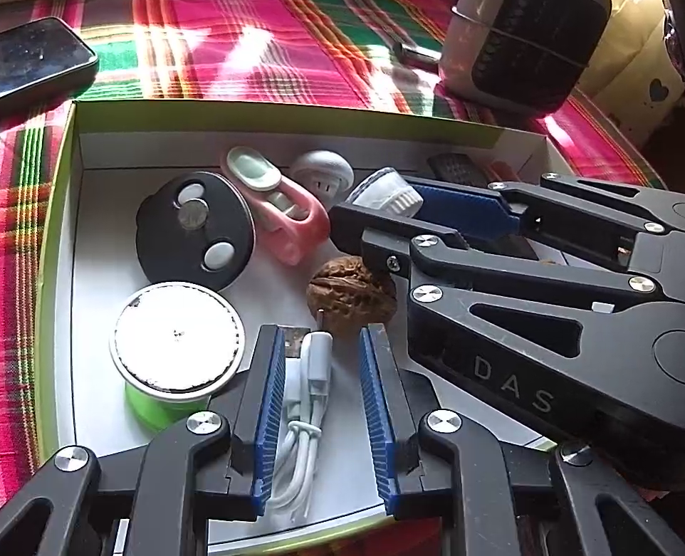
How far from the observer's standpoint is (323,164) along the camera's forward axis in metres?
0.165

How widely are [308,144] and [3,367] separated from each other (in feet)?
0.482

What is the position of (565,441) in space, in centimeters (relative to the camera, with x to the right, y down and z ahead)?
(4.5, 3.4, 7.6)

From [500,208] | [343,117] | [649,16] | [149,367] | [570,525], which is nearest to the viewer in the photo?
[570,525]

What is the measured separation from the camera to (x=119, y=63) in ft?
0.641

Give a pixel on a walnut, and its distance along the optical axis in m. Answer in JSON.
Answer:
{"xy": [352, 295], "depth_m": 0.141}

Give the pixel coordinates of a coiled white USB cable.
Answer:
(306, 405)

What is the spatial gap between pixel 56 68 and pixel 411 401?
21.4cm

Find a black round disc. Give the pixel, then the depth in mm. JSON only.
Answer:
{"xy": [192, 231], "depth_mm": 135}

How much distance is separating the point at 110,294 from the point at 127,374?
0.051m

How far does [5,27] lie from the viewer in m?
0.188

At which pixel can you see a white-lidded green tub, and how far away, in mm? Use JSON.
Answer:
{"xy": [178, 348], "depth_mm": 99}

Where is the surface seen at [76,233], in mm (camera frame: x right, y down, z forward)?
(-96, -14, 137)

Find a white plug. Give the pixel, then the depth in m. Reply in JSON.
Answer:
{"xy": [324, 174], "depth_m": 0.167}

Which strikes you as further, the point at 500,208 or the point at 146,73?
the point at 146,73

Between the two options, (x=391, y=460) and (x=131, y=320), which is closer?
(x=391, y=460)

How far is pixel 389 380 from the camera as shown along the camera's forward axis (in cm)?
9.6

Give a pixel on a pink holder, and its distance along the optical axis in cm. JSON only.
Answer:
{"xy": [292, 213], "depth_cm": 15.4}

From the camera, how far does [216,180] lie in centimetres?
14.3

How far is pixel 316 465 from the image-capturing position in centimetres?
12.7

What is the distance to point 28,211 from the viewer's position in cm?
13.6

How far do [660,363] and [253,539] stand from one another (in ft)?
0.363

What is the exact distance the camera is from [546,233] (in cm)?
15.0
